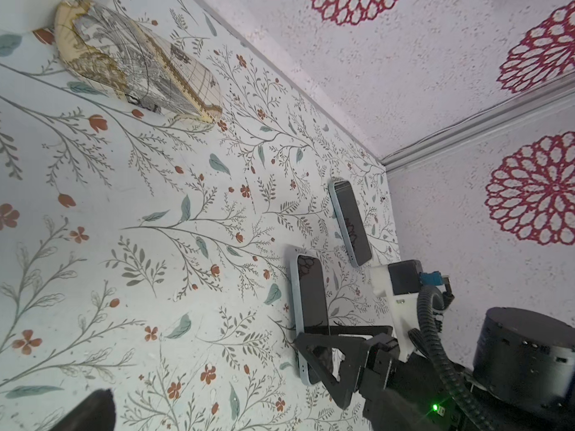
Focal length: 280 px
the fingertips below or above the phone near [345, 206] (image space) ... below
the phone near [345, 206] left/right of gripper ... right
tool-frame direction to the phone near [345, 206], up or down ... down
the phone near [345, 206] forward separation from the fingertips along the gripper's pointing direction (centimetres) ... 40.6
